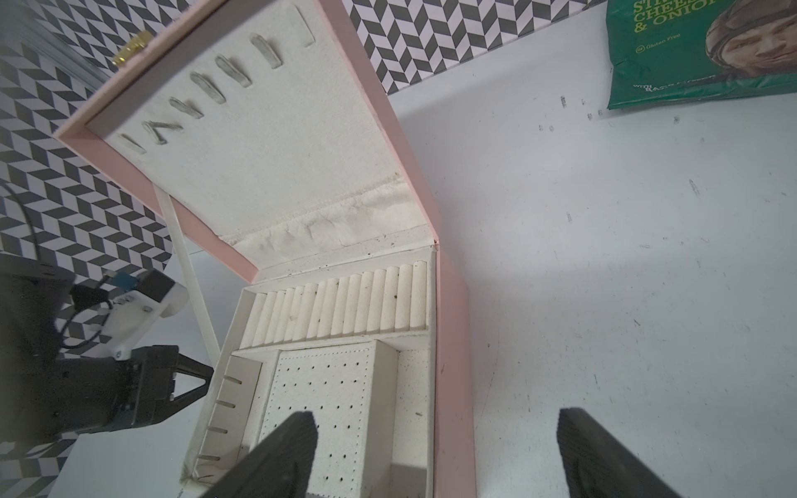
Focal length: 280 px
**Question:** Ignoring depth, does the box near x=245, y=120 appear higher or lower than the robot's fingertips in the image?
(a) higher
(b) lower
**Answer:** (a)

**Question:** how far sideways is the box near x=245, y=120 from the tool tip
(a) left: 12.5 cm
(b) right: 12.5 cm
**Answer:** (a)

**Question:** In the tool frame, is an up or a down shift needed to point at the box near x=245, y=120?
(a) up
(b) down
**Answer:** (a)

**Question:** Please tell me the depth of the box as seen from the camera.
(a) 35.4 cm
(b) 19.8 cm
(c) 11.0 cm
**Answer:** (b)

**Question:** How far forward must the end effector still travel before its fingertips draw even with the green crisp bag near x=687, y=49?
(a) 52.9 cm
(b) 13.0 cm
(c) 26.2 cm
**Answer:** (c)

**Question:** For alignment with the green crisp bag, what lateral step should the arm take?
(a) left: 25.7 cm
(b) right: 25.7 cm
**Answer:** (b)

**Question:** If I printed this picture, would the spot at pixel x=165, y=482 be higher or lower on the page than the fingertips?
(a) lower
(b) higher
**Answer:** (a)

